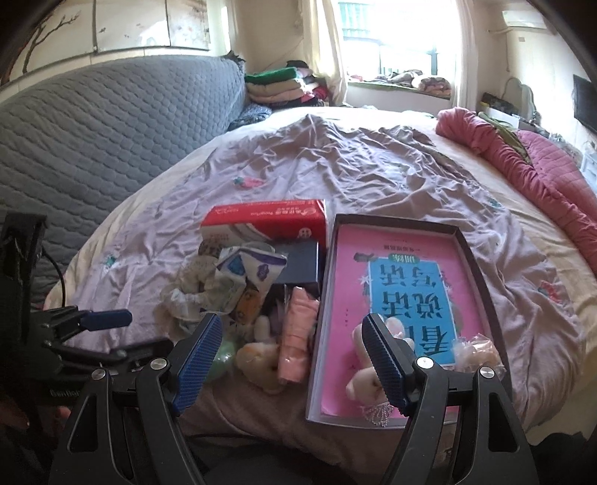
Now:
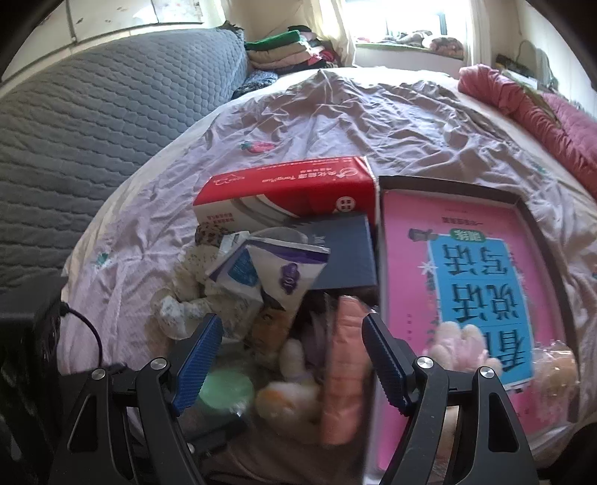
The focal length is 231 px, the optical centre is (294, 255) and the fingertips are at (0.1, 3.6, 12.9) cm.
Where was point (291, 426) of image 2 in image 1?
[259, 370]
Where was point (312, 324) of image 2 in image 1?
[276, 306]
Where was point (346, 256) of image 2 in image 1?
[300, 263]
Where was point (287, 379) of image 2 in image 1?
[258, 341]
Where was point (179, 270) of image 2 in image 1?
[185, 271]
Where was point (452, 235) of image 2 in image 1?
[390, 258]
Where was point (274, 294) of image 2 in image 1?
[253, 281]
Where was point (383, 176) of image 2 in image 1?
[339, 214]
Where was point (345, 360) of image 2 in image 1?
[294, 324]
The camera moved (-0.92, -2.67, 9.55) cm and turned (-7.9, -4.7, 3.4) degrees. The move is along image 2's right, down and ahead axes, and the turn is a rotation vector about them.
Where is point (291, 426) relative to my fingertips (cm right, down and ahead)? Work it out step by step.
Same point in image 1: (259, 370)
Lens distortion: too large to triangulate
Estimated depth ≈ 11.8 cm
Right of the camera ≈ -0.1 cm
Down from the camera ≈ 10.9 cm
From the fingertips = (right, down, depth) - fingertips = (-0.1, 10.9, 11.8) - (0.1, 3.6, 12.9) = (-0.2, 7.3, -1.1) cm
Between the fingers? no
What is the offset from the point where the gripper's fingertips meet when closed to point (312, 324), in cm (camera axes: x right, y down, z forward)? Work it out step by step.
Same point in image 1: (276, 306)
Lens distortion: small
With the camera's turn undone = (276, 306) rotated by (7.9, 4.7, -3.4) degrees = (297, 274)
Parallax in y = 274 - 324 = -50 px
Pixels from centre = 274 - 255 = 19 px
Depth = (focal length * move down - pixels from centre * move ahead) / parallax = (231 * (-2.67) - 19 * 9.55) / (-50) = (-616.77 - 181.45) / (-50) = -798.22 / (-50) = 16.0 cm
Right of the camera = (x - centre x) * depth / focal length = (312 - 294) * 16.0 / 231 = 1.2 cm
Down from the camera = (y - centre y) * depth / focal length = (324 - 255) * 16.0 / 231 = 4.8 cm
From the fingertips = (right, down, depth) - fingertips = (1.2, 4.8, 16.0) - (0.1, 3.6, 12.9) = (1.1, 1.2, 3.1) cm
Between the fingers? no
